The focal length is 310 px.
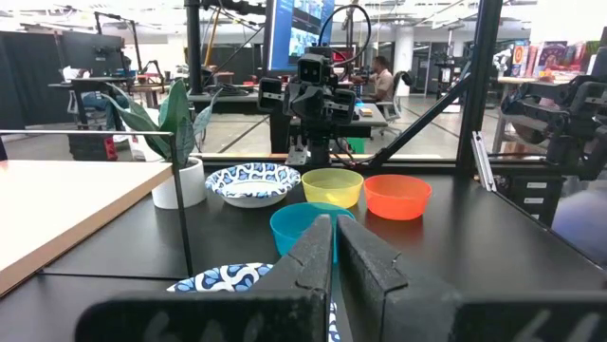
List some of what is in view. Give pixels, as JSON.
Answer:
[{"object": "blue bowl", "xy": [305, 225]}]

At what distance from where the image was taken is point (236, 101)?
116.1 cm

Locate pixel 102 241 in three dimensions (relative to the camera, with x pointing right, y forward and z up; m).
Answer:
(-0.313, 0.468, -0.104)

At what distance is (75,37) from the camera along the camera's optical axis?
152.58 inches

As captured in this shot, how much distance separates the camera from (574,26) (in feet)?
9.116

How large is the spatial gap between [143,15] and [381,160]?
4.816m

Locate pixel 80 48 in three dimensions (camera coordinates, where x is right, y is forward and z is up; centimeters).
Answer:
(-291.4, 391.6, 161.2)

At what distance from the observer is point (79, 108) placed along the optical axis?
395.6cm

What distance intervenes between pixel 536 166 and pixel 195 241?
0.805 m

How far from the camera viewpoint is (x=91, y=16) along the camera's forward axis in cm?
422.9

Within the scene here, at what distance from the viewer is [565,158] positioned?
0.741m

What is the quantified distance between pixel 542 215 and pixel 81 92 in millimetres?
4831

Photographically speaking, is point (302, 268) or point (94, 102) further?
point (94, 102)

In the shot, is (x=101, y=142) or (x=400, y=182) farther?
(x=101, y=142)

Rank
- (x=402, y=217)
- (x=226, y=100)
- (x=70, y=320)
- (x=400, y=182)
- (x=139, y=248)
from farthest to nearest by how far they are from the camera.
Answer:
(x=226, y=100), (x=400, y=182), (x=402, y=217), (x=139, y=248), (x=70, y=320)

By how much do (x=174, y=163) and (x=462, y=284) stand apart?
14.47 inches

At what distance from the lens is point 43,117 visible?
4.339 metres

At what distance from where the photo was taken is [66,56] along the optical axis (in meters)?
3.864
